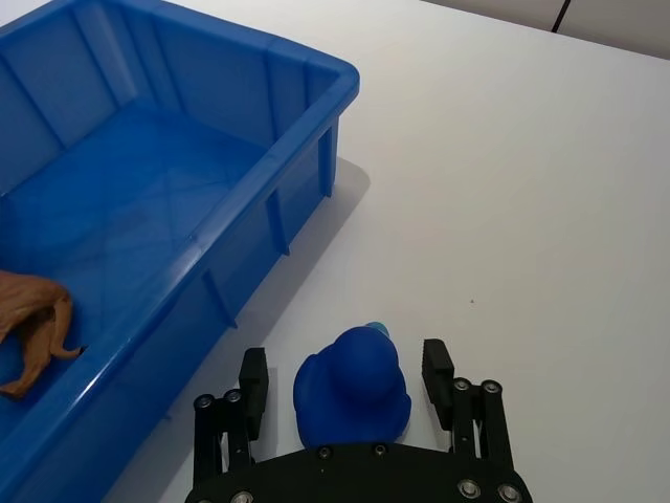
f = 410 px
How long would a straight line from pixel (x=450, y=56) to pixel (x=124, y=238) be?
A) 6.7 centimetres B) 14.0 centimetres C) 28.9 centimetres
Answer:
C) 28.9 centimetres
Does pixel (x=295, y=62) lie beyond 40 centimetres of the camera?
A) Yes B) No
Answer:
B) No
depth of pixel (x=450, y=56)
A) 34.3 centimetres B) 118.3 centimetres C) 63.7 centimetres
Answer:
A) 34.3 centimetres
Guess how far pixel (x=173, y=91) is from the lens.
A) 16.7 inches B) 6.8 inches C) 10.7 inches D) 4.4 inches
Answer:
C) 10.7 inches
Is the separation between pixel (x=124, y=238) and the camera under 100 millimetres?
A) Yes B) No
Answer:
B) No
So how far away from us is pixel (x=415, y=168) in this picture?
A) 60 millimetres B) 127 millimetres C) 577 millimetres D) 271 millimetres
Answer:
D) 271 millimetres
